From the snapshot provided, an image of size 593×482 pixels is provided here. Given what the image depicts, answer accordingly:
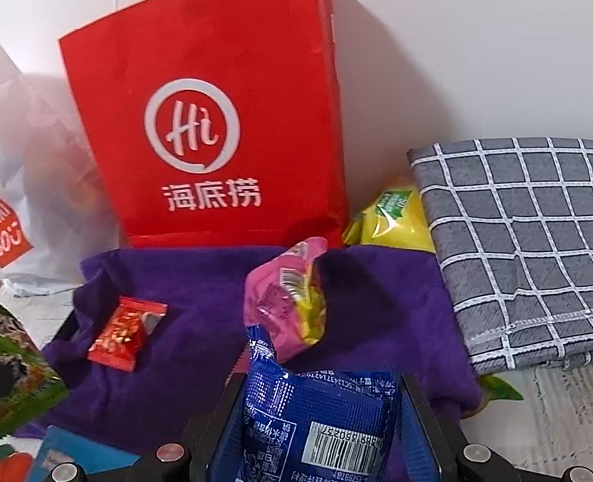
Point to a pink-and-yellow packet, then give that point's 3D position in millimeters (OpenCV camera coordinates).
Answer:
(284, 296), at (-8, 35, 235)

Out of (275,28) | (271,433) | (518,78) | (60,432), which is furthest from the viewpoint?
(518,78)

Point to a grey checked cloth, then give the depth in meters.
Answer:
(561,242), 0.273 meters

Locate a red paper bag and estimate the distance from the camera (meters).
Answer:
(204, 123), 0.279 meters

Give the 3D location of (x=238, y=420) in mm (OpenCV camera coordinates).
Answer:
(-17, 49, 92)

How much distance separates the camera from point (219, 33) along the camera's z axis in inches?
9.27

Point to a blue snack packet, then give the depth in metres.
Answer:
[317,444], 0.090 metres

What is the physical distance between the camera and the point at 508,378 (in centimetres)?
22.1

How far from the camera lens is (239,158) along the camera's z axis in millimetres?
294

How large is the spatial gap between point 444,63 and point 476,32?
52mm

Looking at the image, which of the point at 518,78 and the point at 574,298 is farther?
the point at 518,78

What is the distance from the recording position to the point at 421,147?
0.351 m

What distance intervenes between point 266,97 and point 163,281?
208 mm

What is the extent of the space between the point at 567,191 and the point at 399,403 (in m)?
0.330

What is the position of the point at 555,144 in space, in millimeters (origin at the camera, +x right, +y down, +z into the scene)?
(270, -113, 311)

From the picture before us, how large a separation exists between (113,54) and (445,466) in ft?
1.092

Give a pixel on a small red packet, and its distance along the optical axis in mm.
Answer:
[128,325], 291 mm

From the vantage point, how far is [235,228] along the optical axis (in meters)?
0.337

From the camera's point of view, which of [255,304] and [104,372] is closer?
[255,304]

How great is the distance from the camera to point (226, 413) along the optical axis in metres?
0.089

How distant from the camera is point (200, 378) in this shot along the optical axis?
0.859 ft

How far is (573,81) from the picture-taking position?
29.8 cm
